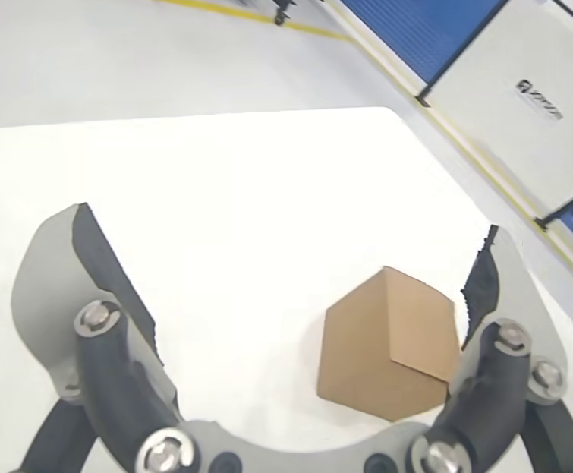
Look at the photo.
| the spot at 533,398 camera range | 77 millimeters |
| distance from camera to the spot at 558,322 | 600 millimeters |
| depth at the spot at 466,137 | 2857 millimeters |
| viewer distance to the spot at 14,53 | 1178 millimeters |
